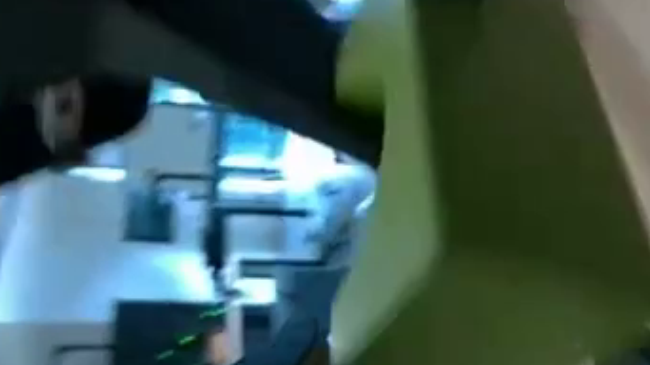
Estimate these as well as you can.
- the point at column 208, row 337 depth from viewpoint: 12.9 ft
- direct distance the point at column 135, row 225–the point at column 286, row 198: 4.0 ft
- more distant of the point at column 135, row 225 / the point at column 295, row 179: The point at column 295, row 179
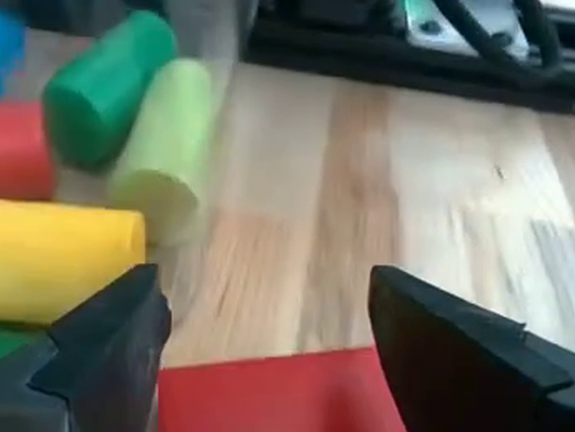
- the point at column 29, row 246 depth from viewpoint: 0.4 ft
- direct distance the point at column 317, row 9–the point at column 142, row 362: 0.6 ft
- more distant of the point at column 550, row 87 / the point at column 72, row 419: The point at column 550, row 87
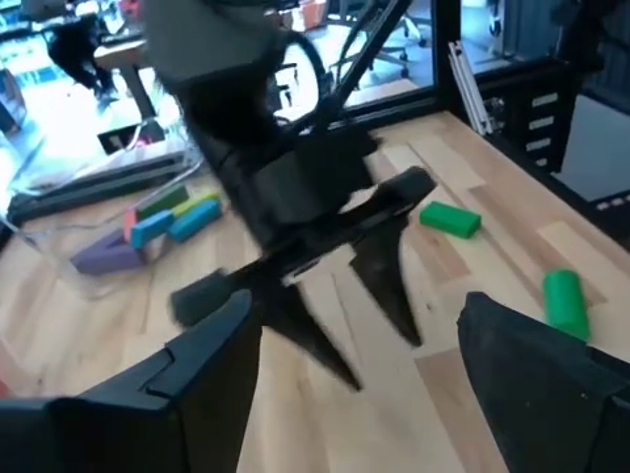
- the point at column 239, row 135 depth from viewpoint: 0.8 ft
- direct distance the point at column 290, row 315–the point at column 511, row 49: 11.1 ft
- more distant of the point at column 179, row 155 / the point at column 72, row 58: The point at column 72, row 58
